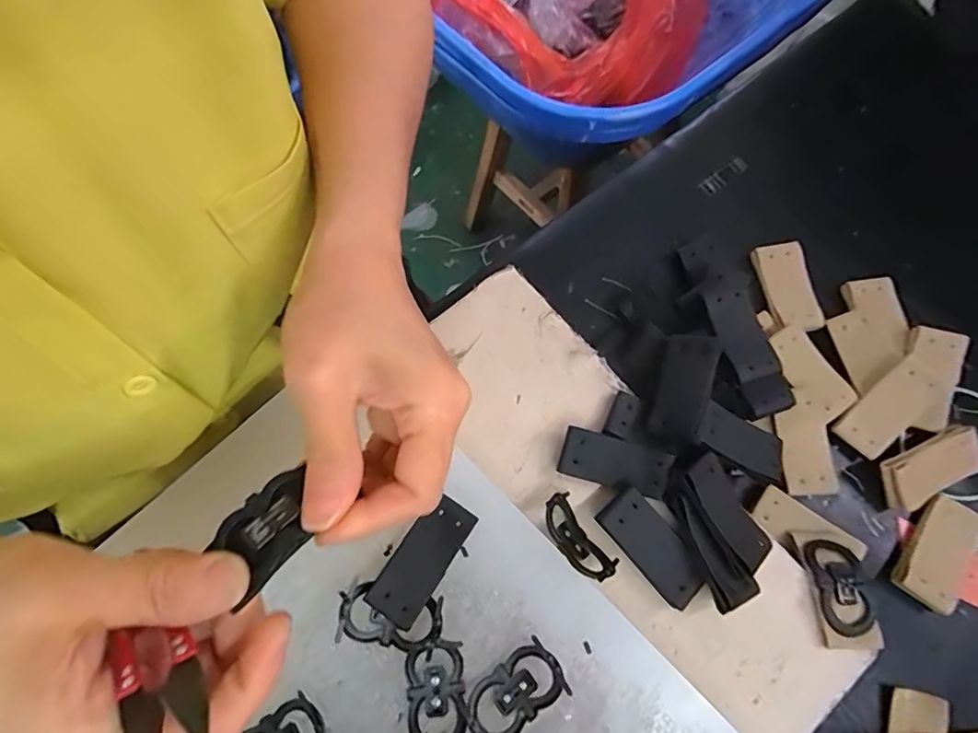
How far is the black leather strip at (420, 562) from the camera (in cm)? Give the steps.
Endpoints: (458, 503), (384, 617)
Actual span ~ 6.8 cm
Apparent span = sqrt((458 - 384)**2 + (617 - 503)**2) = 136 px
Focal length ~ 510 px
Distance from the camera = focal length * actual span / apparent span = 510 * 6.8 / 136 = 25.5 cm
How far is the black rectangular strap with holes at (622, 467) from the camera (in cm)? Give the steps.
Endpoints: (562, 448), (668, 478)
Actual span ~ 6.1 cm
Apparent span = sqrt((668 - 562)**2 + (478 - 448)**2) = 110 px
Distance from the camera = focal length * actual span / apparent span = 510 * 6.1 / 110 = 28.3 cm
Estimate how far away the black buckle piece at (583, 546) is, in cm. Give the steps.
Endpoints: (548, 500), (607, 578)
Actual span ~ 5.2 cm
Apparent span = sqrt((607 - 548)**2 + (578 - 500)**2) = 98 px
Distance from the camera = focal length * actual span / apparent span = 510 * 5.2 / 98 = 27.1 cm
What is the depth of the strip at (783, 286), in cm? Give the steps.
Endpoints: (774, 244), (803, 331)
Actual span ~ 6.1 cm
Apparent span = sqrt((803 - 774)**2 + (331 - 244)**2) = 92 px
Distance from the camera = focal length * actual span / apparent span = 510 * 6.1 / 92 = 33.8 cm
